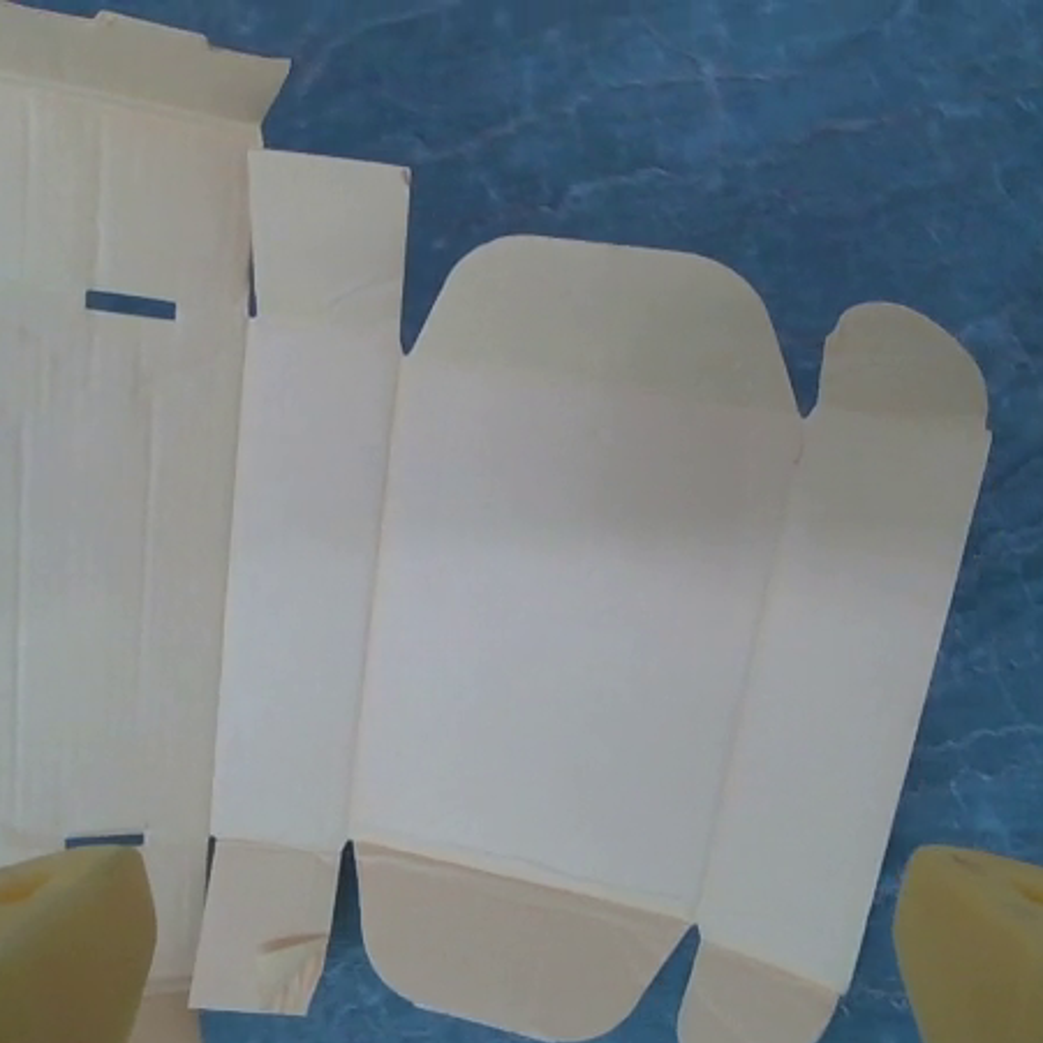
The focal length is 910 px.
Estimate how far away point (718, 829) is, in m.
0.245
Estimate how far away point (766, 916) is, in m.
0.240
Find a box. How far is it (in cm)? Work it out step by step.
Pixel: (523, 607)
Endpoints: (217, 1007), (391, 166)
Apparent size = sqrt((391 - 217)^2 + (1007 - 166)^2) = 859 px
True size ≈ 23.6 cm
Depth = focal length * true size / apparent size = 910 * 23.6 / 859 = 25.0 cm
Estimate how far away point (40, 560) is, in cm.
22.3
